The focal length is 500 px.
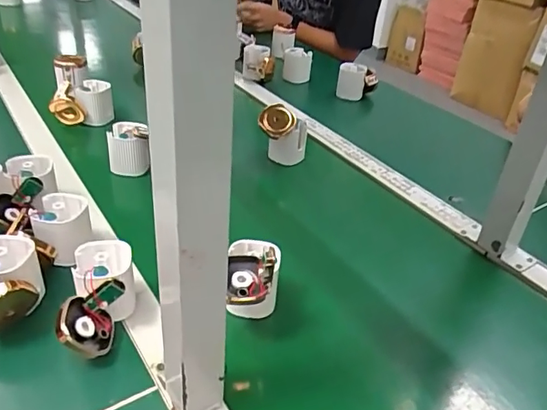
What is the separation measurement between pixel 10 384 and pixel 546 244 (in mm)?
659

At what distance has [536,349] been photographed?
571 millimetres

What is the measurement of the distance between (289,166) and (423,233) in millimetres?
254

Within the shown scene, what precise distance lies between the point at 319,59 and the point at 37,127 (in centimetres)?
61.5

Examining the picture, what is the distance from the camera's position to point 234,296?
471mm

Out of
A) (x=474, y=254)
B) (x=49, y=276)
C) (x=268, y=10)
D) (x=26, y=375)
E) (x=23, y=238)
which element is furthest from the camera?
(x=268, y=10)

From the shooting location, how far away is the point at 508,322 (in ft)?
1.949

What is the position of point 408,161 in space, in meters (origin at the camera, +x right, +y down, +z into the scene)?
(0.324, -0.104, 1.194)

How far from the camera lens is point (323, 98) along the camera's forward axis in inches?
43.76

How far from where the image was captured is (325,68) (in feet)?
3.711

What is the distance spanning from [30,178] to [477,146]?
0.932 metres

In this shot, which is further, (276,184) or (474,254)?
(276,184)

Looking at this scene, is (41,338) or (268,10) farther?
(268,10)

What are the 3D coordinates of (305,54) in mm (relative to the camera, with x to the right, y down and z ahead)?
(73, -348, 1151)

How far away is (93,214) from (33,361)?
0.203 meters

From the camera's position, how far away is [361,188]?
0.780 meters

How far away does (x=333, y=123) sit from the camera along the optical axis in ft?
3.766

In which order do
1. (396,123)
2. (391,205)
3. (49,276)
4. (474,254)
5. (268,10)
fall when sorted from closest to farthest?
(49,276) < (474,254) < (391,205) < (396,123) < (268,10)

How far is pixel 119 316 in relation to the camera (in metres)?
0.503

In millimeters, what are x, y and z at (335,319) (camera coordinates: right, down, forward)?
(69, 128, 558)

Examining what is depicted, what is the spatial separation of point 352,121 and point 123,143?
583mm

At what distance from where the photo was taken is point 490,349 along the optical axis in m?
0.583

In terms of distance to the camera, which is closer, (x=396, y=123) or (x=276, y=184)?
(x=276, y=184)
